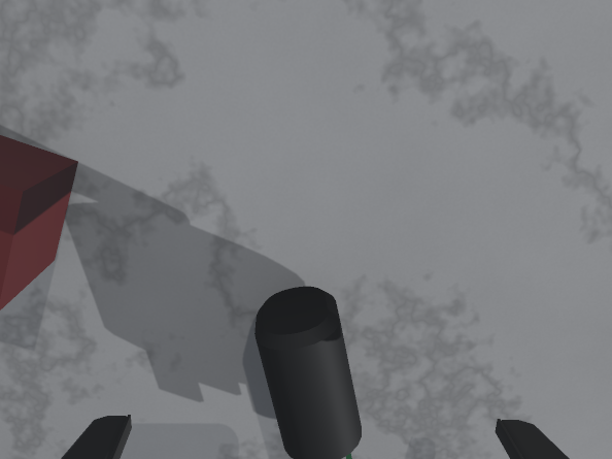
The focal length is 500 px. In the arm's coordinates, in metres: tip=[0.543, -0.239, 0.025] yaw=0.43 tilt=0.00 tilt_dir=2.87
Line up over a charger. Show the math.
Charger: pixel (308, 373)
Where the gripper would land: (311, 395)
Offset right in the picture ≈ -0.002 m
Offset up in the picture ≈ 0.006 m
Picture right, in the arm's axes = (cos(yaw), sin(yaw)) = (cos(0.43), sin(0.43)) = (0.909, 0.417)
Picture up, in the arm's axes = (-sin(yaw), cos(yaw)) = (-0.417, 0.909)
Move = offset right × picture right + offset up × picture up = -0.002 × (0.909, 0.417) + 0.006 × (-0.417, 0.909) = (-0.004, 0.005) m
Target = tip + move = (0.543, -0.239) + (-0.004, 0.005) = (0.539, -0.234) m
Distance to move = √((-0.004)² + 0.005²) = 0.006 m
Lined up already (within 0.02 m)? 0.006 < 0.02, so yes
